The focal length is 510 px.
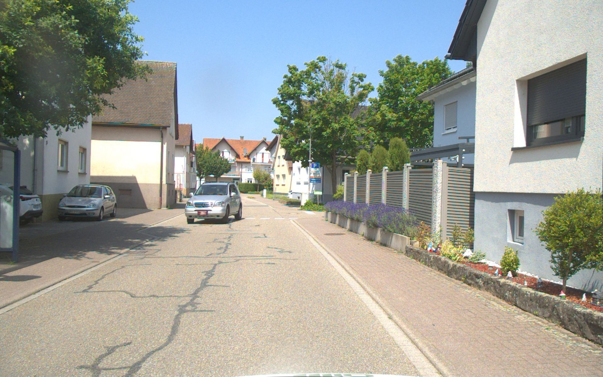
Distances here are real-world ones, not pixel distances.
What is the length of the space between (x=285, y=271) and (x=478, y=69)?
5.90 metres

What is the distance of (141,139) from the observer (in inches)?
1334

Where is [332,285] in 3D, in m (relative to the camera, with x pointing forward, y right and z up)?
(8.24, 0.42, -1.55)

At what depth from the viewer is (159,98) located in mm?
35662

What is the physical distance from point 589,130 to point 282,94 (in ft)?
106

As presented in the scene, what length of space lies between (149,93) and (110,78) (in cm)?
2269

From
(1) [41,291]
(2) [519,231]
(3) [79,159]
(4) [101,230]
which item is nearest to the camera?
(1) [41,291]

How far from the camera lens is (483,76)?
35.6ft

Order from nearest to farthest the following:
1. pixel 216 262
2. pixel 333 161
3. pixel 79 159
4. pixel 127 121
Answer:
pixel 216 262 → pixel 79 159 → pixel 127 121 → pixel 333 161

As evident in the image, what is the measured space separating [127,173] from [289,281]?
1094 inches

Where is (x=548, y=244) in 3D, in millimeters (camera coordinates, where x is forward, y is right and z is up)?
(6606, 3158, -739)

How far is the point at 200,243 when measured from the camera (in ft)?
48.3

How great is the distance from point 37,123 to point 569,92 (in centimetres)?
1050

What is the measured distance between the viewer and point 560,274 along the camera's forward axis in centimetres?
666

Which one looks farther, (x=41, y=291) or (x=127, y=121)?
(x=127, y=121)

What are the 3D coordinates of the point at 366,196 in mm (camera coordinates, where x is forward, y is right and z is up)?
(18756, 2215, -376)

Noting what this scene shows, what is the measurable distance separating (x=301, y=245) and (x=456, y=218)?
460 centimetres

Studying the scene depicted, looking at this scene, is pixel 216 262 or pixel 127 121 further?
pixel 127 121

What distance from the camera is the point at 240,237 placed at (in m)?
16.2

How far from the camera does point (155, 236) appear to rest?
16525 mm

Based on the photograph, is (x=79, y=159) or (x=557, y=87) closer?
(x=557, y=87)

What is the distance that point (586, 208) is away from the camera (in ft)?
20.8

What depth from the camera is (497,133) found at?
401 inches
